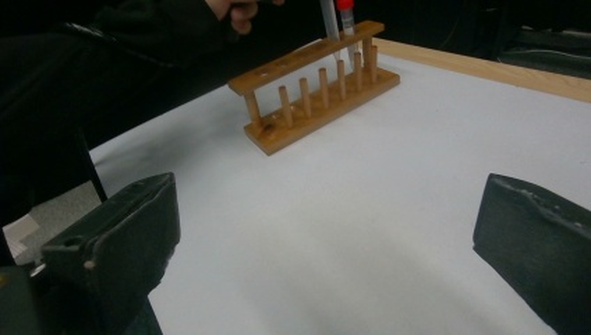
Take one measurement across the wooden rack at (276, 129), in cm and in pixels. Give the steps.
Actual span ≈ 20.2 cm
Edge pixels: (250, 116), (377, 61)
Span in the image = √((377 - 250)² + (116 - 61)²) = 138 px
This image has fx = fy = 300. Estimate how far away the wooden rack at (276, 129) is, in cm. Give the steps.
Depth = focal length × actual span / span in the image = 300 × 20.2 / 138 = 43.9 cm
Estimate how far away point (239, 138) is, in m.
0.43
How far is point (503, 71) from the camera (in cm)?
47.5
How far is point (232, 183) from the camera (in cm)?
36.4
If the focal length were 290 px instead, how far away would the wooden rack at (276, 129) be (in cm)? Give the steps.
Depth = focal length × actual span / span in the image = 290 × 20.2 / 138 = 42.4 cm
